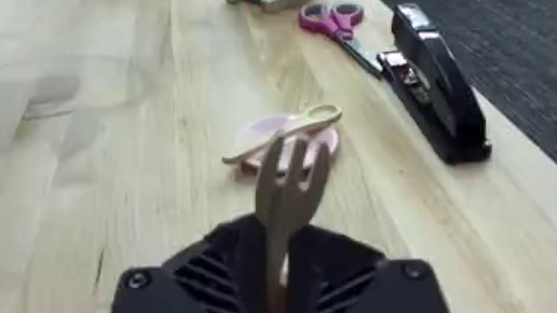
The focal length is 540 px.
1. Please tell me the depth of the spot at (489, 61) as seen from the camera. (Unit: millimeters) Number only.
2391
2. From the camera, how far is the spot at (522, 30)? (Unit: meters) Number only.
2.650
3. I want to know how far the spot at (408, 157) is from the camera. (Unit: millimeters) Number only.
402
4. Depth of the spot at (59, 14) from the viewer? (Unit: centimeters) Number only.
71.2
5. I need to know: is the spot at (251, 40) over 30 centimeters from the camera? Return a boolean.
true
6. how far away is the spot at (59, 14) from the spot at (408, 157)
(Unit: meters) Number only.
0.526
